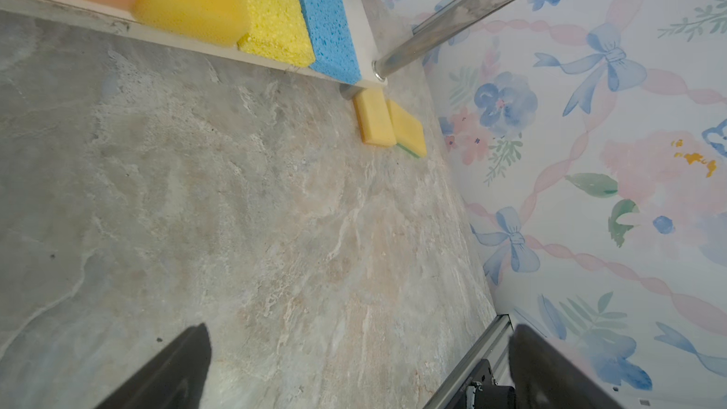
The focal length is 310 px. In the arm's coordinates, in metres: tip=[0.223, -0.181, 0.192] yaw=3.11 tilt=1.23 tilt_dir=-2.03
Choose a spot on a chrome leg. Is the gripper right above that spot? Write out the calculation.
Chrome leg: at (475, 7)
Spot straight below the gripper: (134, 363)
Gap right in the picture: about 0.180 m
Gap up in the picture: about 0.334 m
Picture right, in the arm's axes = (cos(yaw), sin(yaw)) = (cos(3.11), sin(3.11)) = (-1.000, 0.032)
Picture up, in the arm's axes = (-sin(yaw), cos(yaw)) = (-0.032, -1.000)
Move = gap right * picture right + gap up * picture up = 0.180 * (-1.000, 0.032) + 0.334 * (-0.032, -1.000) = (-0.191, -0.328) m
Goal = tip + move = (0.223, -0.181) + (-0.191, -0.328) = (0.032, -0.509) m
Distance to move = sqrt((-0.191)^2 + (-0.328)^2) = 0.380 m
Lined up (within 0.02 m)? 0.380 >= 0.02, so no
